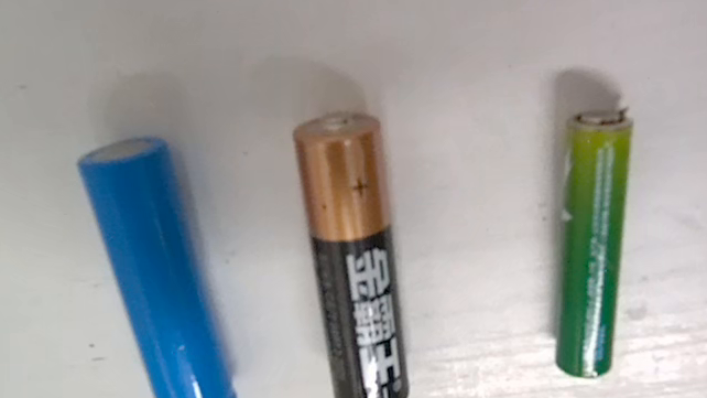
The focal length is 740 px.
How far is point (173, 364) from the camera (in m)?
0.127
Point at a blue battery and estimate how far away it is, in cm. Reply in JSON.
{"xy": [131, 181], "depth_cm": 11.5}
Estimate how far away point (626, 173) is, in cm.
11.6
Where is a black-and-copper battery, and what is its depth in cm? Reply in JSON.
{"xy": [344, 139], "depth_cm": 11.1}
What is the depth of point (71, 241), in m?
0.132
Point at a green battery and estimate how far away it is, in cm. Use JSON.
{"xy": [600, 130], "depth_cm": 11.2}
